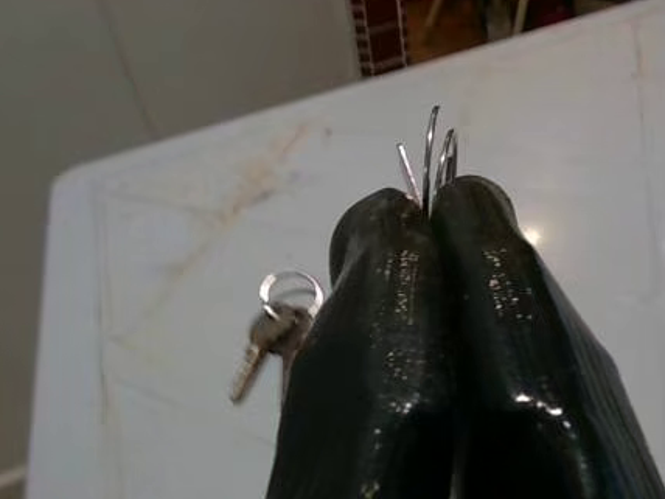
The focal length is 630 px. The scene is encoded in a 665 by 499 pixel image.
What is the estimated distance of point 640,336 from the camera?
0.775ft

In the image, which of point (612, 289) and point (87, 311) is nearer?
point (612, 289)

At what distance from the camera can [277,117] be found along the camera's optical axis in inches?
18.07

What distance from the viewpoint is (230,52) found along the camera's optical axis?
2.776 feet

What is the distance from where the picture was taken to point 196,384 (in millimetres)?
263

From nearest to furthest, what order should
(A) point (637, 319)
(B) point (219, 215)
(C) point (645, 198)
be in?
(A) point (637, 319) → (C) point (645, 198) → (B) point (219, 215)

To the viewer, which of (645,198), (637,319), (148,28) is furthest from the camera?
(148,28)

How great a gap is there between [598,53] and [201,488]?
1.324 feet

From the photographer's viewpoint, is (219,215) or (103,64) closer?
(219,215)

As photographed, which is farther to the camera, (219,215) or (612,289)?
(219,215)

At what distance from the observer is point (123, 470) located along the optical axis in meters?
0.238

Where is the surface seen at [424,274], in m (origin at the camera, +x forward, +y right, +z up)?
(0.071, 0.011, -0.003)

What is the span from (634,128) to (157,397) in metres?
0.297

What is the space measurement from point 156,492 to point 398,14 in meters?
0.745

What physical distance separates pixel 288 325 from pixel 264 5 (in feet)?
2.184

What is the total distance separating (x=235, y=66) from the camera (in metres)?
0.855

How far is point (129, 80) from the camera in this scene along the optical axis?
33.02 inches

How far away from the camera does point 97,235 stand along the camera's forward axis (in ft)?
1.226

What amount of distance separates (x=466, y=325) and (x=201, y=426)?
7.80 inches

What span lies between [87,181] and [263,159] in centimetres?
12.2

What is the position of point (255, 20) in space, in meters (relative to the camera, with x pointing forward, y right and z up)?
(0.833, -0.103, 0.308)

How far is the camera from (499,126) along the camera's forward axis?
0.385 meters

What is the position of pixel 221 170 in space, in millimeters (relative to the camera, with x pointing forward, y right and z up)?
(408, -71, 52)
